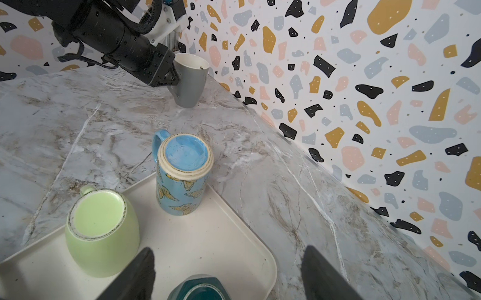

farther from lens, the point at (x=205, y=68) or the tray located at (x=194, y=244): the point at (x=205, y=68)
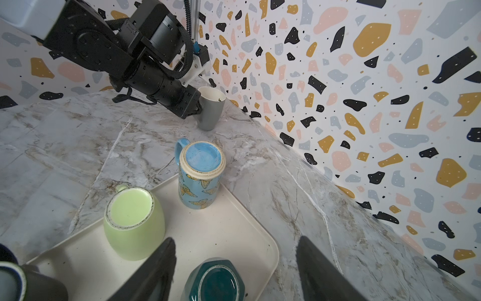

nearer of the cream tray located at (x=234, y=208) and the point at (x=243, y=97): the cream tray located at (x=234, y=208)
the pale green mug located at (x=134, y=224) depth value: 220 mm
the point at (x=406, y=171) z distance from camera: 417 mm
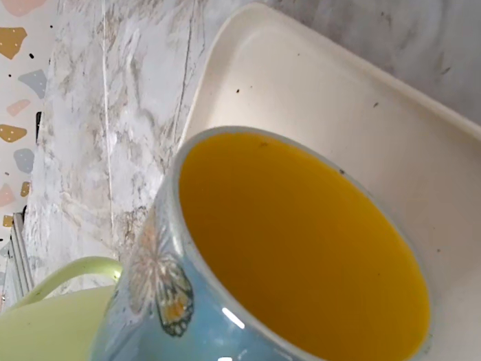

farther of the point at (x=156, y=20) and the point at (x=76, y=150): the point at (x=76, y=150)
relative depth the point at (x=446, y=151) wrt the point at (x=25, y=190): -572 mm
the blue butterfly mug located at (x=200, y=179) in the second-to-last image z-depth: 284 mm
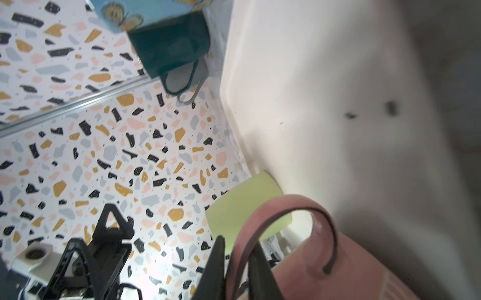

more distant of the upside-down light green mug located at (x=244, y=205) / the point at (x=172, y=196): the point at (x=172, y=196)
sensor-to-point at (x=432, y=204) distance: 63 mm
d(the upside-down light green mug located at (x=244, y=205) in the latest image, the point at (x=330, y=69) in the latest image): 179 mm
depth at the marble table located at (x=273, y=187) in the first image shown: 470 mm
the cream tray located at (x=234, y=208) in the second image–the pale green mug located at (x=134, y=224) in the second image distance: 208 mm
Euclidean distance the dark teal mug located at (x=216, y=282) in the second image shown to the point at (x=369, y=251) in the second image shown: 402 mm
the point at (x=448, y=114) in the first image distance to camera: 397 mm
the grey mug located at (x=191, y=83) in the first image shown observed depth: 437 mm
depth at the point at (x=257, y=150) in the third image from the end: 530 mm
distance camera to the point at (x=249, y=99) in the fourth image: 205 mm
